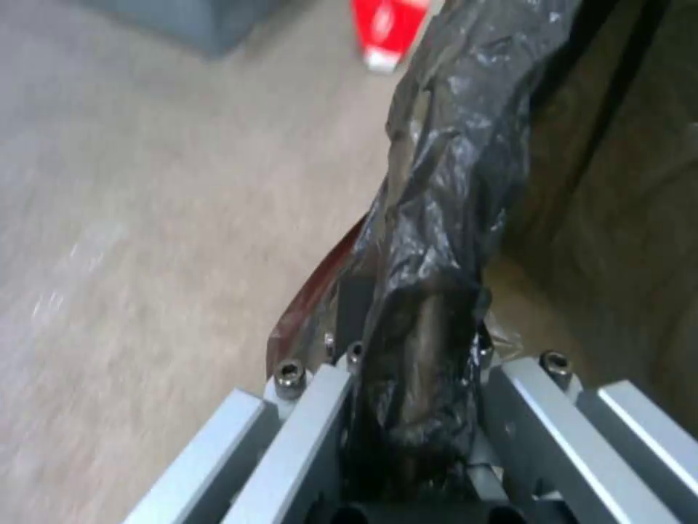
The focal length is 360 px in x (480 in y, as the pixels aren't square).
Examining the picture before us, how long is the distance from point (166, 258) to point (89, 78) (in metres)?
0.35

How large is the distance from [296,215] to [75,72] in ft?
1.45

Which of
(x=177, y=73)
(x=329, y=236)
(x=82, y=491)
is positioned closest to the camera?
(x=82, y=491)

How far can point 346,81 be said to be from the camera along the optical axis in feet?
2.20

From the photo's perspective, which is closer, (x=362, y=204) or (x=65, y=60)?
(x=362, y=204)

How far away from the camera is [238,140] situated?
55.0cm

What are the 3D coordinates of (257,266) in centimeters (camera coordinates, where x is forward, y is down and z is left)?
(43.9, 0.2, 11.3)

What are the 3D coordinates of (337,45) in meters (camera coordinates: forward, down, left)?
(0.731, -0.336, 0.024)

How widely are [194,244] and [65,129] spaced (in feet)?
0.89

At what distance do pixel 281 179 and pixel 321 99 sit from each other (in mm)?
175

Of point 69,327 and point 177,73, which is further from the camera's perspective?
point 177,73

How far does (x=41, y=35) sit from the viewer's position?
63.3 centimetres

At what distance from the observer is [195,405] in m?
0.34

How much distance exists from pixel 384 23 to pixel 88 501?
66.8 centimetres

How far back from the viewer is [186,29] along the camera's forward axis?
2.058ft

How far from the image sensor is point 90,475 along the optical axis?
30.7cm

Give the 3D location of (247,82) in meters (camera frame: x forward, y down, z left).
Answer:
(0.632, -0.241, 0.181)

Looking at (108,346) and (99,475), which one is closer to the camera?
(99,475)

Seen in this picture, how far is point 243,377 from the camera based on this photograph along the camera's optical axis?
14.43 inches

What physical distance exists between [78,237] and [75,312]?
8.6cm

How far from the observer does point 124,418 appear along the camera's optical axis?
13.11 inches

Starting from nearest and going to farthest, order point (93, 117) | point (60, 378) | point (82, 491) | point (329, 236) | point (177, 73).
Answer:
1. point (82, 491)
2. point (60, 378)
3. point (329, 236)
4. point (93, 117)
5. point (177, 73)

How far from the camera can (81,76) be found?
1.930 feet
